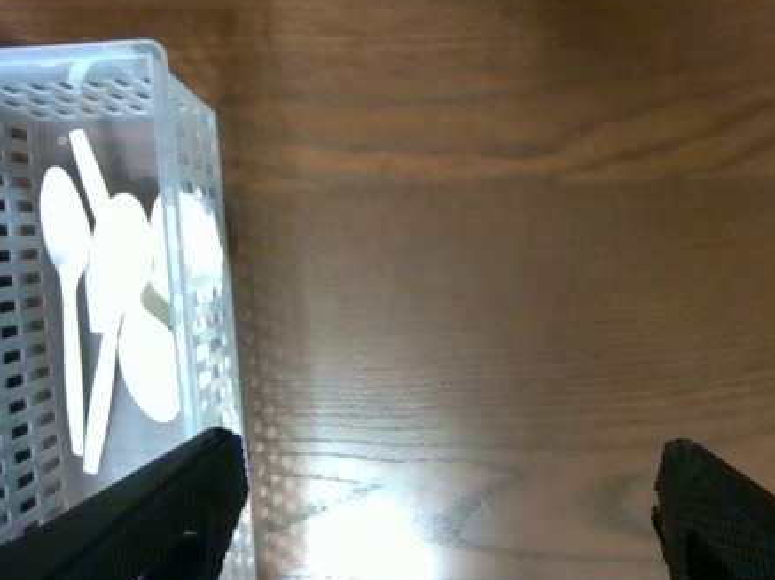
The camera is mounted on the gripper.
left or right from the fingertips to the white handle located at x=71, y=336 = left
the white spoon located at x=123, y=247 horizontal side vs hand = left
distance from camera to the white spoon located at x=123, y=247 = 323 mm
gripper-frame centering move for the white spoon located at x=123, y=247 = left 184 mm / down 52 mm
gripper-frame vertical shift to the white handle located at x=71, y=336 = down 102 mm
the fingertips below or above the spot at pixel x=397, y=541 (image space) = above
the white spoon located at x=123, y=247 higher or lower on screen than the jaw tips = higher
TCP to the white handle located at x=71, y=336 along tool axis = 212 mm
